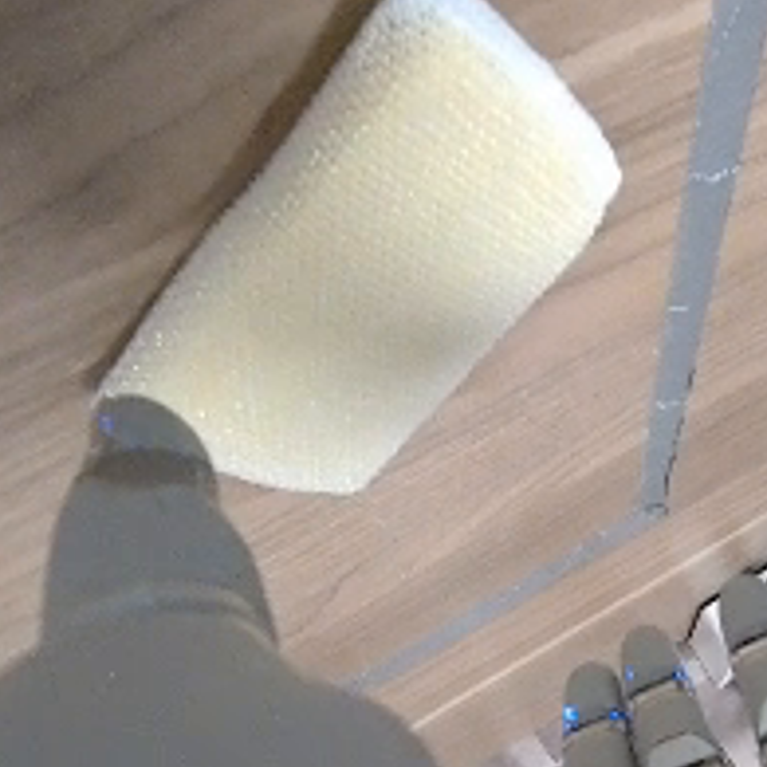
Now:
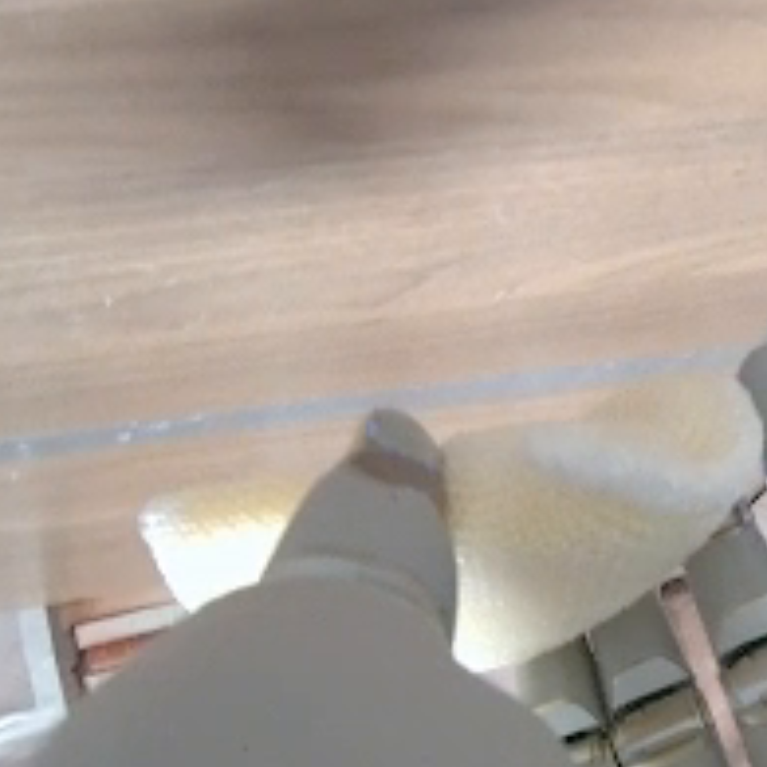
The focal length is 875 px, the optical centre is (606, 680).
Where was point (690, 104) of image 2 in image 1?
[496, 382]
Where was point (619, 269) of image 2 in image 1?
[491, 514]
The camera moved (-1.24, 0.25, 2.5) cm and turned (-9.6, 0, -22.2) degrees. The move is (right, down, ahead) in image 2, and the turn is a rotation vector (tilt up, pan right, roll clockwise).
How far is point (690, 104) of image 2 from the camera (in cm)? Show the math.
Match in image 1: (496, 382)
Lens distortion: small, but non-square pixels can throw off triangulation
Depth ≈ 22.1 cm
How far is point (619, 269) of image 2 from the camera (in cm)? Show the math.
Match in image 1: (491, 514)
Lens distortion: small, but non-square pixels can throw off triangulation
Depth ≈ 29.3 cm
